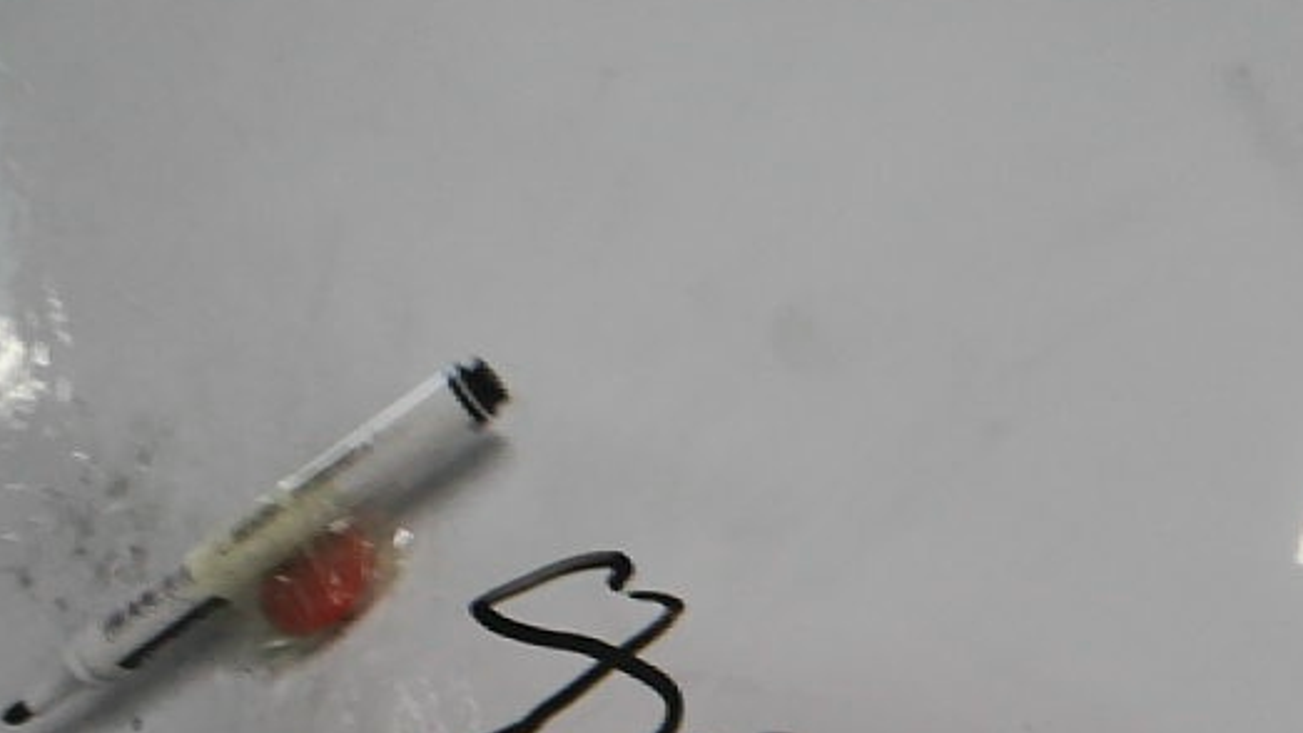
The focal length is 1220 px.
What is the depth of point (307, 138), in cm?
37.7
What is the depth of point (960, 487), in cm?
25.6
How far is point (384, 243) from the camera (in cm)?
34.6
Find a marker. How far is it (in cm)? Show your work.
Pixel: (442, 420)
Endpoints: (6, 722), (499, 379)
Size in pixels = sqrt((499 - 6)^2 + (722 - 379)^2) = 601 px
Real size: about 14.6 cm
Distance = focal length * real size / size in pixels = 1220 * 14.6 / 601 = 29.6 cm
